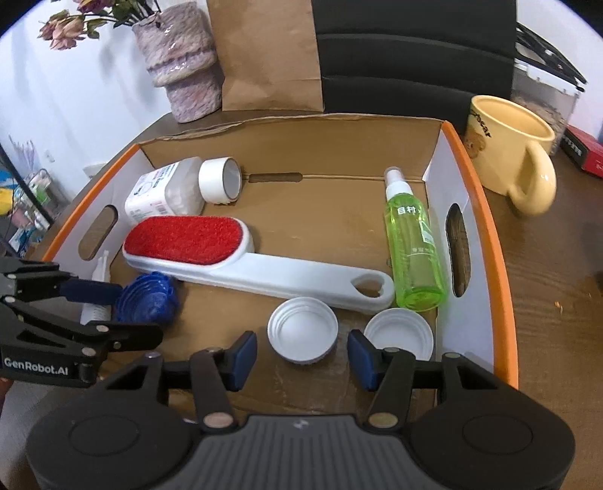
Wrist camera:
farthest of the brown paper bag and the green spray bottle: The brown paper bag.
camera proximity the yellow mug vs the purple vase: The yellow mug.
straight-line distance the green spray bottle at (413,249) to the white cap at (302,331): 0.09 m.
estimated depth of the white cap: 0.15 m.
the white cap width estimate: 0.04 m.
